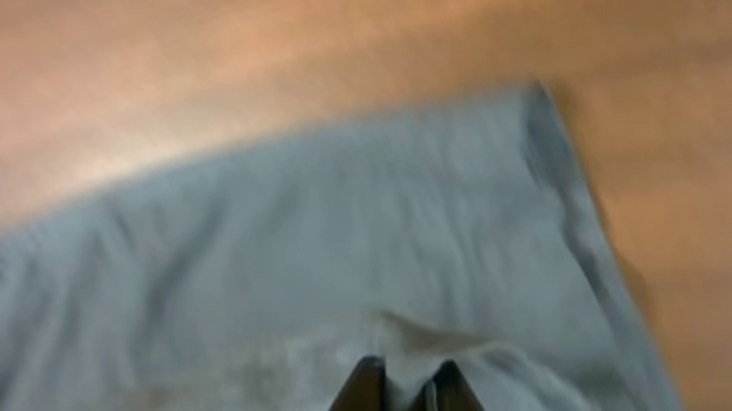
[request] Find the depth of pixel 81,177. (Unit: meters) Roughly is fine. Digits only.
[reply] 0.39
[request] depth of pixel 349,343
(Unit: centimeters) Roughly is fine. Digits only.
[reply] 31
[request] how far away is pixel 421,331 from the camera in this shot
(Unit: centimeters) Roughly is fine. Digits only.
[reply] 30
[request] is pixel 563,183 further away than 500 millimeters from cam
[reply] no
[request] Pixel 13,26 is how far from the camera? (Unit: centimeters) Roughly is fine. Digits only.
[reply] 42
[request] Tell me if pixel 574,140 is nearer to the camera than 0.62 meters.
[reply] yes
